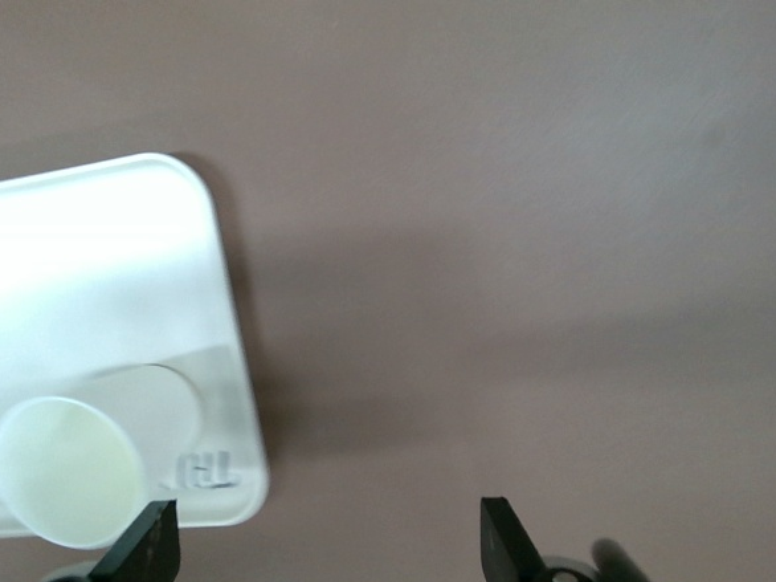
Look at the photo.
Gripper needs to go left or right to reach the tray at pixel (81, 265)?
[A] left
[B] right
[A] left
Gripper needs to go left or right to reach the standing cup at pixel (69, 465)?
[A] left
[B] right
[A] left
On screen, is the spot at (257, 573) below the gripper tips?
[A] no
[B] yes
[B] yes
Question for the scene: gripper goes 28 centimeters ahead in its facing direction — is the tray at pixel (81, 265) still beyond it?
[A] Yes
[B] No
[B] No
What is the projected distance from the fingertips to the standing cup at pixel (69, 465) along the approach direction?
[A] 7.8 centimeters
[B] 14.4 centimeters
[A] 7.8 centimeters
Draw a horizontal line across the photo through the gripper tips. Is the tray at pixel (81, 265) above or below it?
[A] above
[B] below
[A] above
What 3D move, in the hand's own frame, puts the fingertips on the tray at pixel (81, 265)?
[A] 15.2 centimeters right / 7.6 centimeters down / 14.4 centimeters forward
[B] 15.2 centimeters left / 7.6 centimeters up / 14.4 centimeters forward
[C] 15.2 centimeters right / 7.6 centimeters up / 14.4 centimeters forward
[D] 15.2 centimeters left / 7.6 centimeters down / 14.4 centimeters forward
[B] 15.2 centimeters left / 7.6 centimeters up / 14.4 centimeters forward
